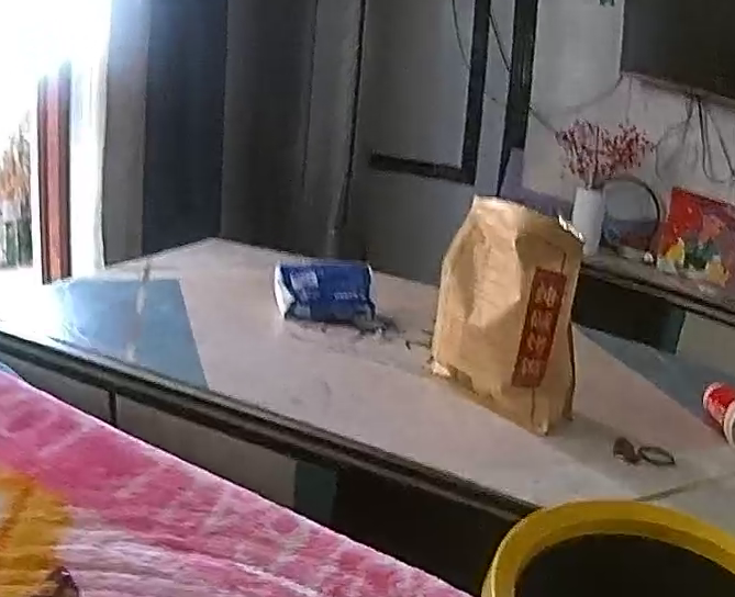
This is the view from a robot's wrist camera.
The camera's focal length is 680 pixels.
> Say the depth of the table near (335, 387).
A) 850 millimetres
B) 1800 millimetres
A)
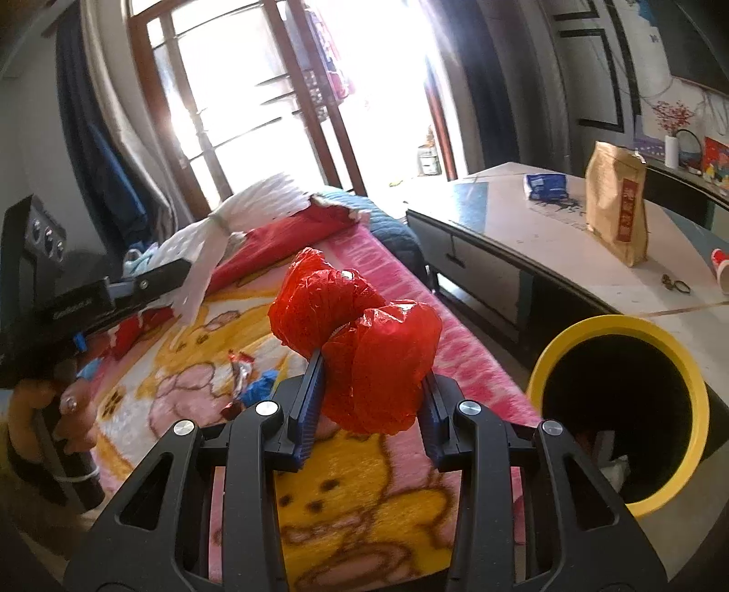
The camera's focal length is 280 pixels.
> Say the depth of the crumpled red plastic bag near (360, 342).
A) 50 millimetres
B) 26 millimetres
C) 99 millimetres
C)
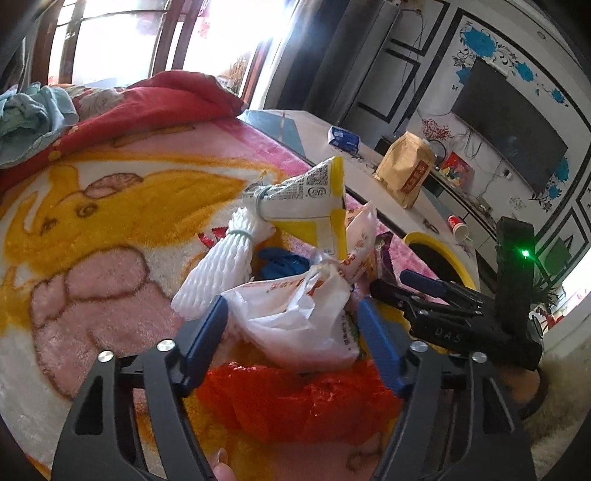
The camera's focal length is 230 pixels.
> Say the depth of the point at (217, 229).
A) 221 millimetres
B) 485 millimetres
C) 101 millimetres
A)
